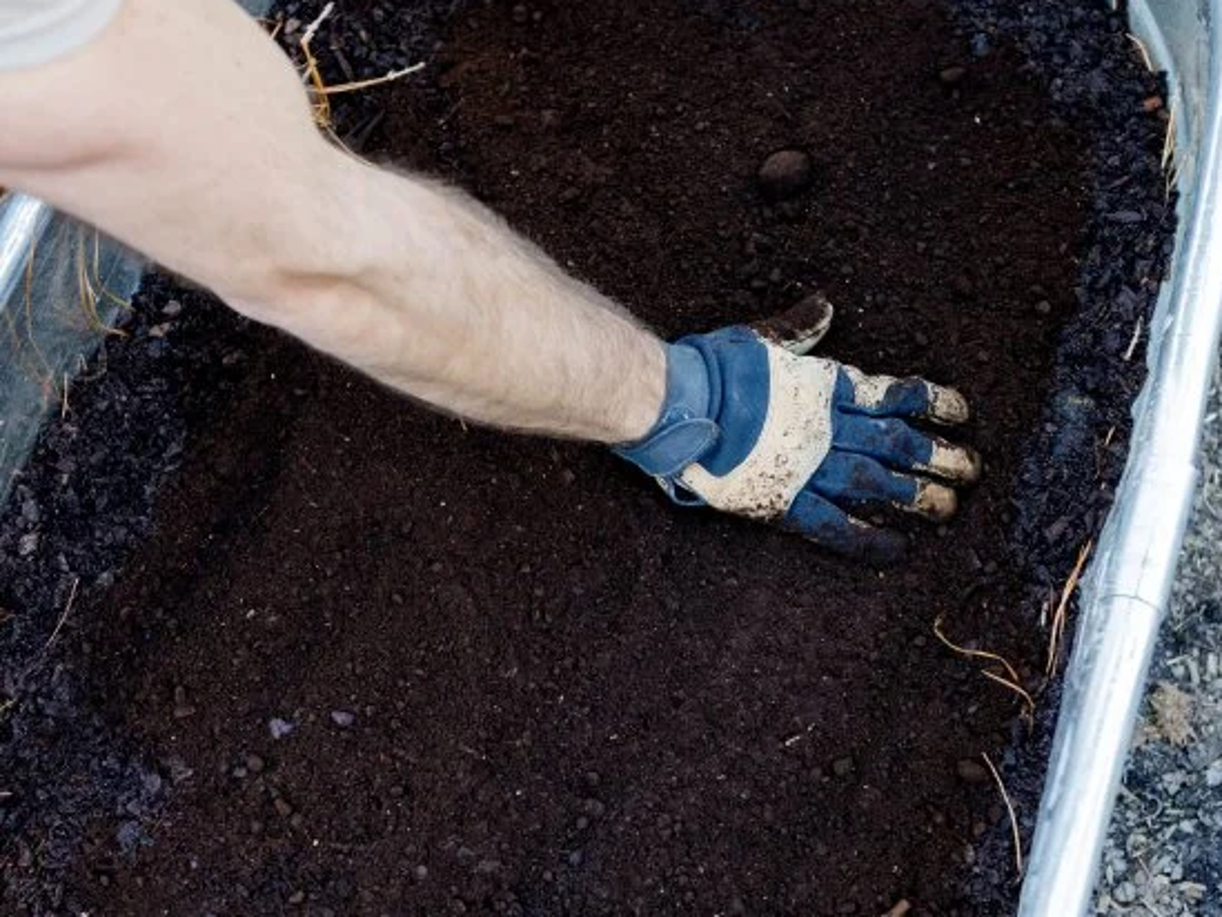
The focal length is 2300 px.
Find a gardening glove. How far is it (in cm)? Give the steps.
Location: (802, 435)
Edges: (668, 399), (967, 484)
Size in the image = sqrt((967 - 668)^2 + (484 - 399)^2) = 311 px
Physical size: about 19.0 cm
Depth = focal length * physical size / size in the image = 2300 * 19.0 / 311 = 140.5 cm
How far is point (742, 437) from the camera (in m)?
1.389
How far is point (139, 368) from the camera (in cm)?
147.7
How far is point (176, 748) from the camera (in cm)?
140.4
